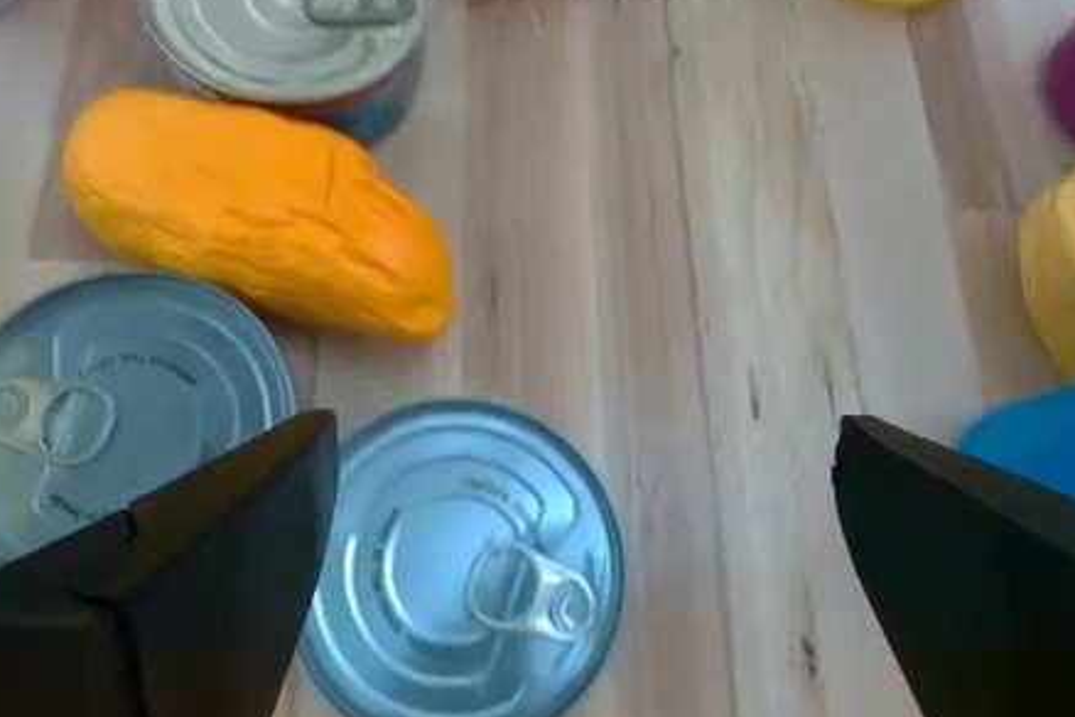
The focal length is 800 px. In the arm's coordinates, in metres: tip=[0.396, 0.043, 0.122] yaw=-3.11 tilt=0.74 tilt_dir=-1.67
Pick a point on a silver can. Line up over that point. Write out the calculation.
Silver can: at (460, 573)
Going straight down, the gripper lands at: (503, 528)
Offset right in the image ≈ -0.011 m
Offset up in the image ≈ -0.012 m
Image right, in the arm's axes = (cos(yaw), sin(yaw)) = (cos(-3.11), sin(-3.11)) = (-1.000, -0.032)
Image up, in the arm's axes = (-sin(yaw), cos(yaw)) = (0.032, -1.000)
Move = offset right × image right + offset up × image up = -0.011 × (-1.000, -0.032) + (-0.012) × (0.032, -1.000) = (0.011, 0.012) m
Target = tip + move = (0.396, 0.043) + (0.011, 0.012) = (0.407, 0.055) m
Length of the move = √(0.011² + 0.012²) = 0.016 m
Lined up before the move (within 0.02 m)? 0.016 < 0.02, so yes
